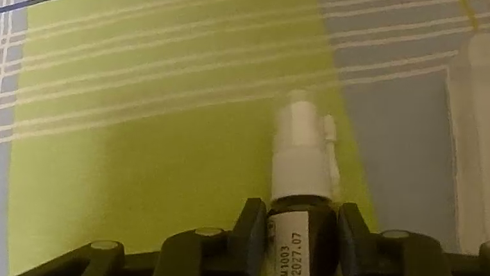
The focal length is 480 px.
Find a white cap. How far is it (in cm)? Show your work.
Location: (301, 171)
Endpoints: (273, 145), (326, 144)
Apparent size = √((326 − 273)² + (145 − 144)²) = 53 px
True size ≈ 1.8 cm
Depth = focal length × true size ÷ apparent size = 480 × 1.8 ÷ 53 = 16.3 cm
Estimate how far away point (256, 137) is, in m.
0.19
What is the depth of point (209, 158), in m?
0.19
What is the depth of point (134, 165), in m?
0.18
